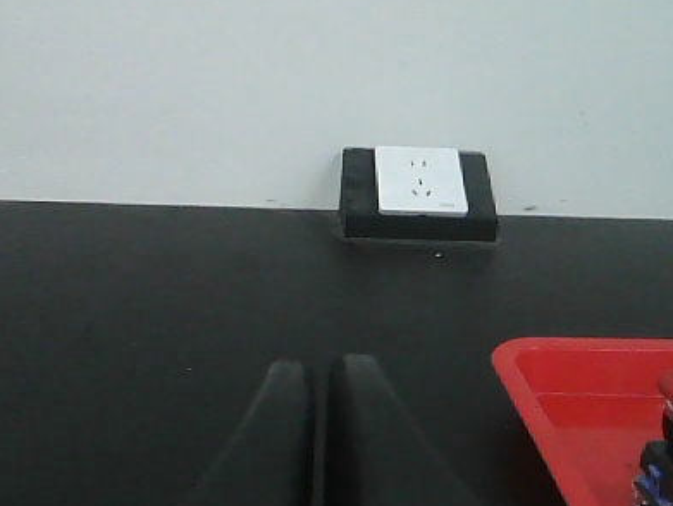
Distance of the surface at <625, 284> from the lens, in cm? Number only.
73.3
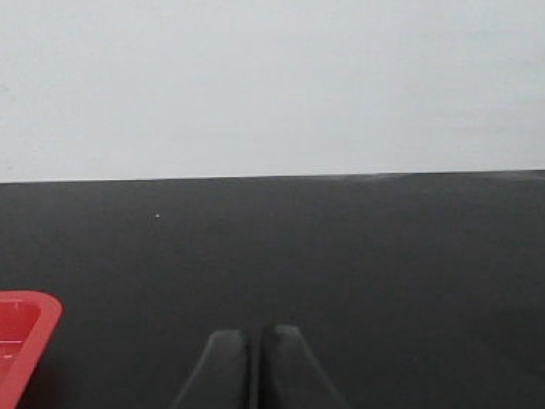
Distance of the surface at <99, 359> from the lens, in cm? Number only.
49.1
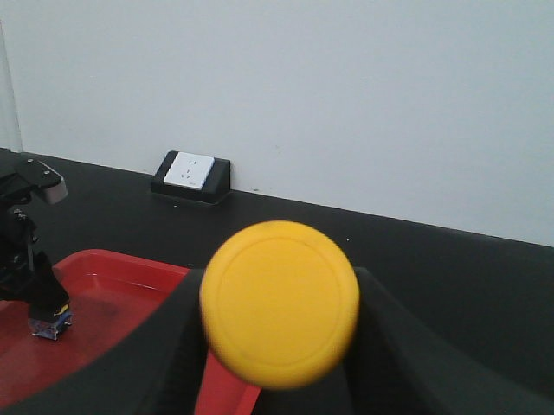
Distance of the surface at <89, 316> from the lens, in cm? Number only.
54.4
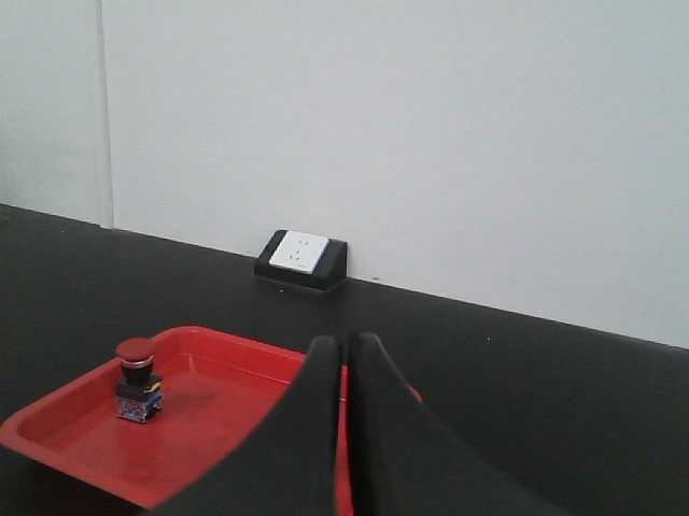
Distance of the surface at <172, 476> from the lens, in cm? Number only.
46.7
